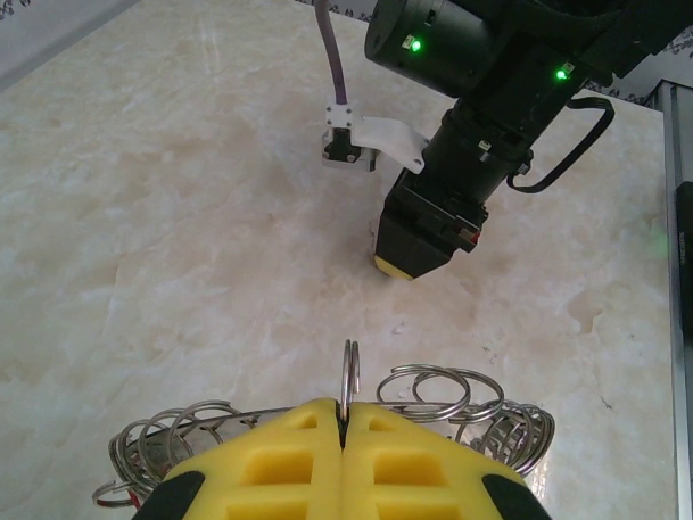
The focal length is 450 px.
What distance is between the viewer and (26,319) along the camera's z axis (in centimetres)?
33.2

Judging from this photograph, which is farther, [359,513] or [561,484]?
[561,484]

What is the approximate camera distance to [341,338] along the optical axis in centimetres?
34.8

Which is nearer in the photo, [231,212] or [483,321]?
[483,321]

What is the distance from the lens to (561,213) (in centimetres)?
45.0

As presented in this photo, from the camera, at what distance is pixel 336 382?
0.328m

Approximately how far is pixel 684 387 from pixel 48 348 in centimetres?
48.7

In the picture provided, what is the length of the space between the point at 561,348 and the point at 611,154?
0.277m

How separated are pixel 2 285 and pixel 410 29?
35.4 cm

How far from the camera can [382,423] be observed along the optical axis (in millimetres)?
81

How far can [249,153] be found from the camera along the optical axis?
1.502 feet

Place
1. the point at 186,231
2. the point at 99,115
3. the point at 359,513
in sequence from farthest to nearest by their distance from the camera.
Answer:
1. the point at 99,115
2. the point at 186,231
3. the point at 359,513

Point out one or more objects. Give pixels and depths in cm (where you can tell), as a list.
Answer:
- keyring (439,390)
- table (154,248): 37.9 cm

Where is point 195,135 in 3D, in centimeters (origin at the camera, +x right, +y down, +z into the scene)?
(-15.8, -13.0, 46.5)

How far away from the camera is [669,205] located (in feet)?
1.545

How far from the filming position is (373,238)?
0.409 m

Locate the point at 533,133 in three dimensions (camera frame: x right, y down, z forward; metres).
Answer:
(0.113, -0.076, 0.272)

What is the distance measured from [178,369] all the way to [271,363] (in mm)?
67
